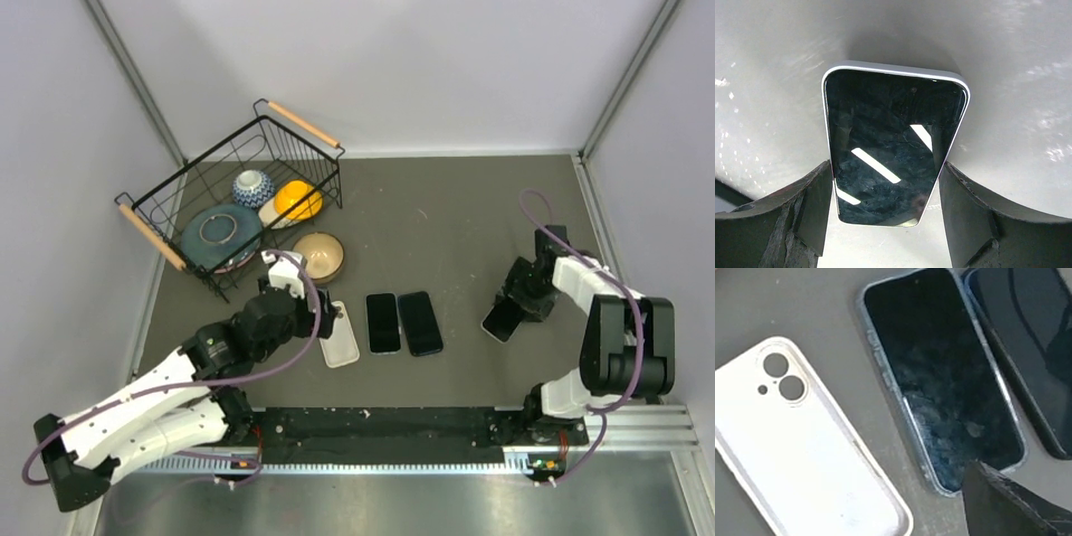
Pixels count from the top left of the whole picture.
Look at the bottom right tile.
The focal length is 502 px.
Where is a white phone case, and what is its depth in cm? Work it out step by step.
Position in the image: (801, 464)
Endpoints: (751, 499), (853, 428)
Size in the image = √((853 - 751)² + (499 - 428)²) = 124 px
Actual size ≈ 7.7 cm
Depth = focal length × actual size / size in the image = 502 × 7.7 / 124 = 31.2 cm
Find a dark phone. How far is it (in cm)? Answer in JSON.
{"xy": [1046, 346], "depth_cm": 34.8}
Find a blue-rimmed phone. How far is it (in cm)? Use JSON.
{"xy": [942, 379], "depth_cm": 33.0}
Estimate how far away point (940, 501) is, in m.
0.327
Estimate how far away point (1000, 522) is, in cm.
11.4
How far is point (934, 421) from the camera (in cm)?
32.5
